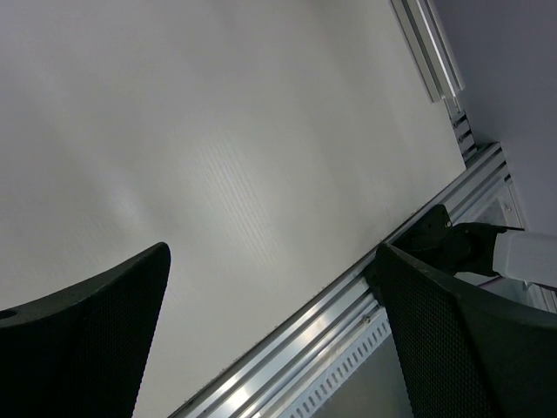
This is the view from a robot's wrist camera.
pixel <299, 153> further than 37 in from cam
No.
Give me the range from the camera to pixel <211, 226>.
0.393 m.
